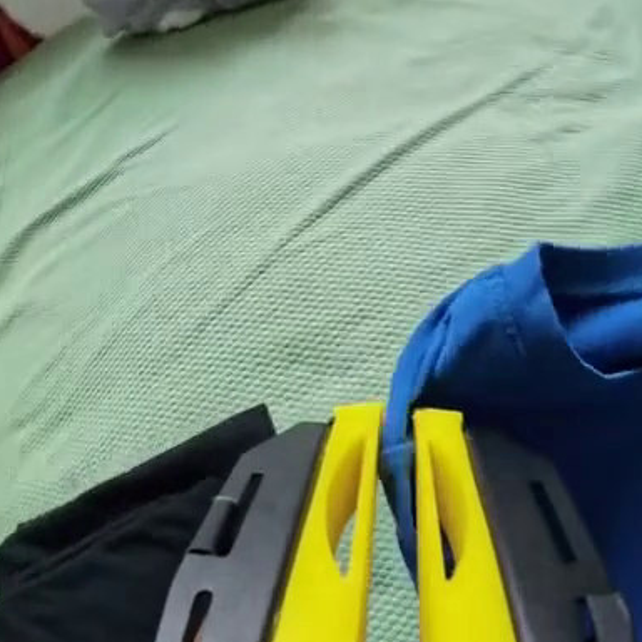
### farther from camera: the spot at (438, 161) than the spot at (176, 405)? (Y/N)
Y

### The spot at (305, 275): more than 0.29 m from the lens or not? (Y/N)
Y

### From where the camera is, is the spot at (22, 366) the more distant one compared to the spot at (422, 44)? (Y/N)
N

